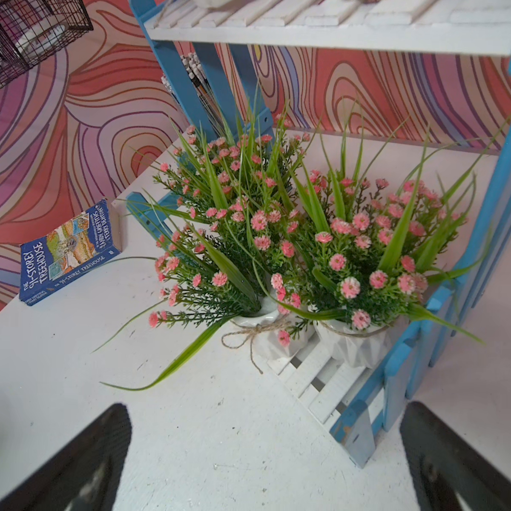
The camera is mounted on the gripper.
[request] Is the white pot at (357,350) beyond where the jaws end up after a 260 millimeters advance along their pointing direction? Answer in JSON.
[reply] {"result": false}
[request] Is the pink plant at (351,288) beyond where the jaws end up after a 200 millimeters advance along their pointing direction? Answer in JSON.
[reply] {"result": false}
[request] In the left-right direction, how far is the pink plant at (351,288) from the fingers? Give it in millimeters. Answer in JSON. Positive means right.
[reply] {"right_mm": 47}
[request] Please report the left/right offset of the white pot at (357,350) from the gripper. Give it in millimeters. Answer in JSON. Positive means right.
[reply] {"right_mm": 75}
